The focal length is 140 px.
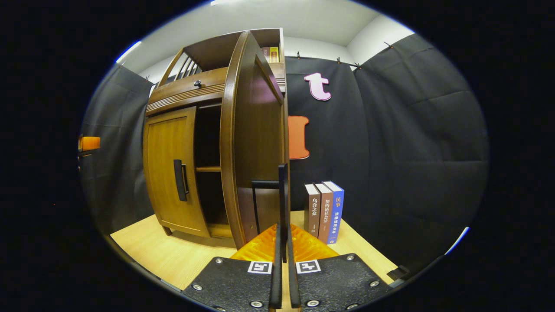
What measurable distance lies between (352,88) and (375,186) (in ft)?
2.979

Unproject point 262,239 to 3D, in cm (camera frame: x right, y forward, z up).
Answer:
(-1.4, 9.8, -7.7)

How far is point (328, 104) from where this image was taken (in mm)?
924

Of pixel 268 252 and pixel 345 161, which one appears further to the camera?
pixel 345 161

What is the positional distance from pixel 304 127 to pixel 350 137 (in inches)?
13.93

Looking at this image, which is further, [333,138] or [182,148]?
[333,138]

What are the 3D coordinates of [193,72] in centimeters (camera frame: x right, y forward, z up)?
(-59.4, 64.4, 68.4)

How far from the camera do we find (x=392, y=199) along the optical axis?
652 mm

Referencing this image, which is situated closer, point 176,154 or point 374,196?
point 176,154

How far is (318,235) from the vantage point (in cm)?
45.7

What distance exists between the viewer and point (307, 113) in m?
0.930

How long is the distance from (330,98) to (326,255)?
1.110m

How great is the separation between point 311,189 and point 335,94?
88.1 cm

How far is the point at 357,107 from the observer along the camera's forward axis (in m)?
0.908

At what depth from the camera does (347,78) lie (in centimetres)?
92.0

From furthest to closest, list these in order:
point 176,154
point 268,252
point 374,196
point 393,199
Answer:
point 374,196 > point 393,199 > point 176,154 > point 268,252

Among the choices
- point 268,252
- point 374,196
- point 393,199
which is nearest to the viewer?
point 268,252

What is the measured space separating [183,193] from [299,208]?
796mm

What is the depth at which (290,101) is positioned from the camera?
0.930m

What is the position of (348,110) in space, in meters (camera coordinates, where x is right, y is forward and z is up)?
(0.535, 0.913, 0.423)

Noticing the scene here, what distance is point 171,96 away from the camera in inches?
13.58

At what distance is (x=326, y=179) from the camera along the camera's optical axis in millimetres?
933

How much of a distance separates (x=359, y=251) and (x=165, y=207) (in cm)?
78.0
